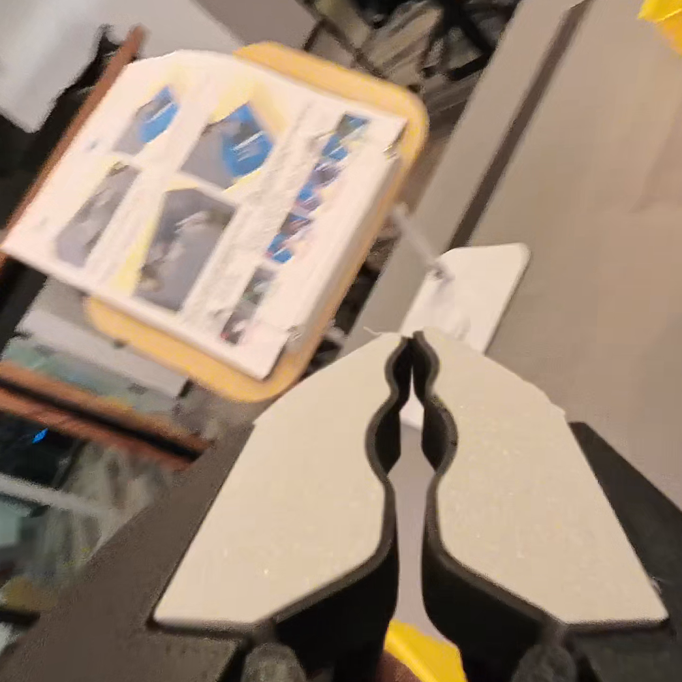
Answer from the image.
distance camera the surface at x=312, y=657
6.7 cm

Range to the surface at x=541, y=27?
77.4 cm

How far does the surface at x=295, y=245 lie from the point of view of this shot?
51.0 cm

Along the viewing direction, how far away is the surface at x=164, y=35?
448.0 cm

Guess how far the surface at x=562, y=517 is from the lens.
7.1 cm

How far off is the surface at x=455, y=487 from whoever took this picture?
7.8 cm

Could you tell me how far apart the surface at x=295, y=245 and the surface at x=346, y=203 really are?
6.1 cm

